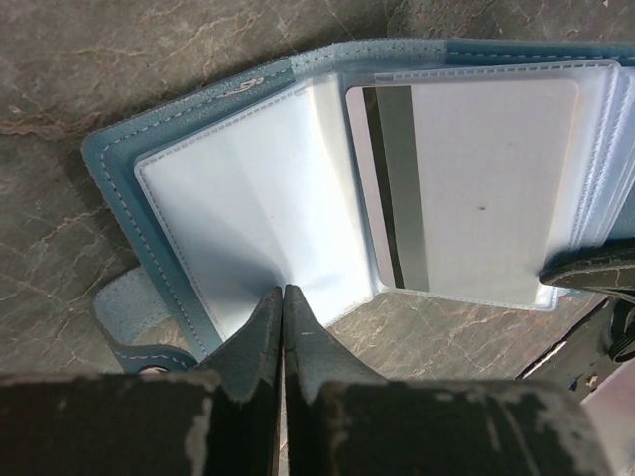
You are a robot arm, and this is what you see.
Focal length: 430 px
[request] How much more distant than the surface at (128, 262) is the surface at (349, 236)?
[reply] 3.4 cm
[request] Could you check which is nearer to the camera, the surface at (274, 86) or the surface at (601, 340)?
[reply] the surface at (274, 86)
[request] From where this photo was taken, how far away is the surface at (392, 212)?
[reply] 14.5 cm
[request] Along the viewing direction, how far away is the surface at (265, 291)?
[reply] 14.5 cm
